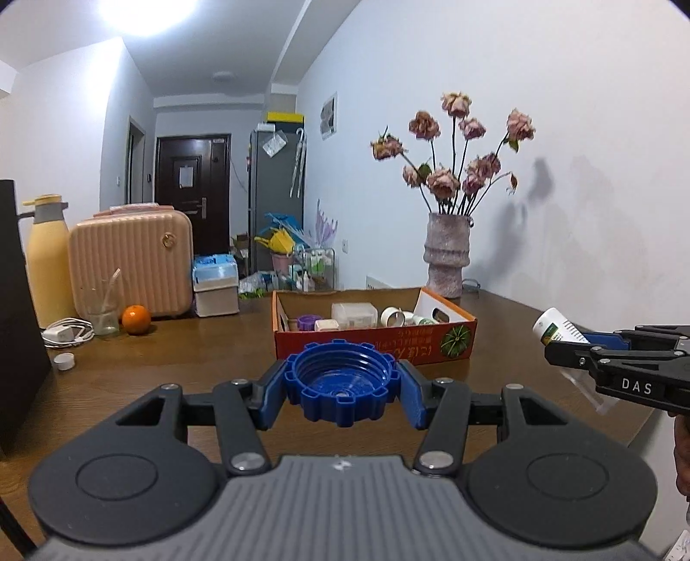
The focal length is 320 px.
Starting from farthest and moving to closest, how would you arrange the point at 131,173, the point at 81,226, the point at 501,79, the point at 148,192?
the point at 148,192 → the point at 131,173 → the point at 501,79 → the point at 81,226

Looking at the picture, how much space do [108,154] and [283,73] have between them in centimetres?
212.7

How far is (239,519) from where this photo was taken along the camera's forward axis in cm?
4.1

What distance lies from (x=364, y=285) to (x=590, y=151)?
153.5 cm

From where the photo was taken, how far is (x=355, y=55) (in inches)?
71.99

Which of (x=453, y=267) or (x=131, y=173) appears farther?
(x=131, y=173)

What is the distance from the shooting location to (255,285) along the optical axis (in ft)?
9.640

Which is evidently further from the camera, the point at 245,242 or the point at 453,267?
the point at 245,242

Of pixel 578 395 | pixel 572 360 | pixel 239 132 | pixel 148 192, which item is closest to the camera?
pixel 572 360

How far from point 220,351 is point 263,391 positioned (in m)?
0.467

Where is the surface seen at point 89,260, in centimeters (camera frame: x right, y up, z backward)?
(-55.4, 6.0, -53.8)

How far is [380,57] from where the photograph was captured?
1.529 m

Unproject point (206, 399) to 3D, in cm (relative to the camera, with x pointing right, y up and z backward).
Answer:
(-4.5, -3.7, -9.5)

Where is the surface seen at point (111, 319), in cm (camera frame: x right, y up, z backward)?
(-48.8, -6.7, -54.6)

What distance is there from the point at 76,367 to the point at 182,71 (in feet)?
13.257

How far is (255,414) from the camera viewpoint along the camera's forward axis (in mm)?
95

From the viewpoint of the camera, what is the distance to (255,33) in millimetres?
2305

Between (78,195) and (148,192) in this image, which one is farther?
(148,192)

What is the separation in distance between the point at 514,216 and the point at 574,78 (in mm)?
476

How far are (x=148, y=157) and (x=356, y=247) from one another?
3698 mm

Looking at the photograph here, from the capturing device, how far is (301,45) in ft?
7.939

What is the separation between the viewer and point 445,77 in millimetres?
1062

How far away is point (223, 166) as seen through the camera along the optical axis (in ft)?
14.615
